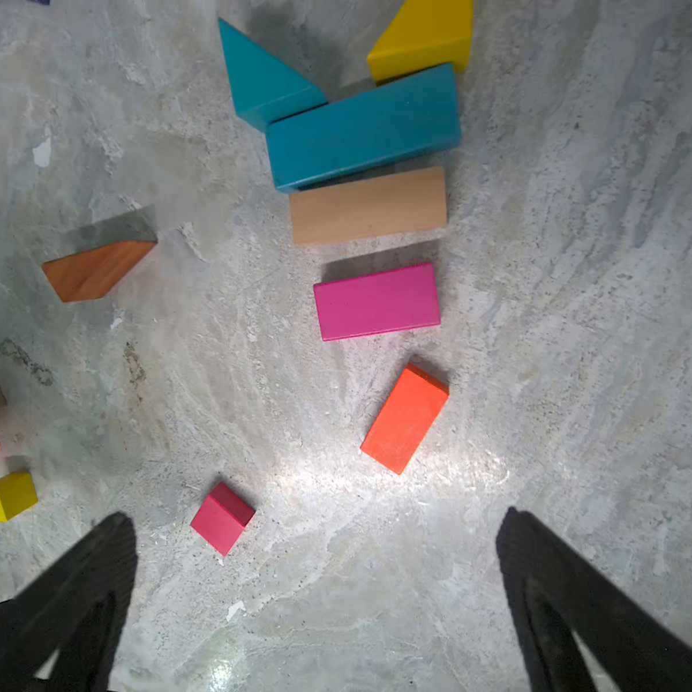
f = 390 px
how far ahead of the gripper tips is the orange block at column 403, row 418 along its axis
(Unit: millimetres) 101 millimetres from the fingertips.
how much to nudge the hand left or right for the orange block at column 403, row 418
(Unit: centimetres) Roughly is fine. That's 5 centimetres to the right.
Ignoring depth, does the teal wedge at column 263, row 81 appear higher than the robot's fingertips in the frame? Yes.
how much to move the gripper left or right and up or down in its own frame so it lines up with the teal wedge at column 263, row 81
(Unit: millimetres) It's 24 millimetres to the left and 108 millimetres up in the gripper's frame.
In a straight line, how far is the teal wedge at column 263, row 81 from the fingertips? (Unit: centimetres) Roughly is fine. 18 centimetres away.
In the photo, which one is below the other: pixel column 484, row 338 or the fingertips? In the photo, the fingertips are below pixel column 484, row 338.
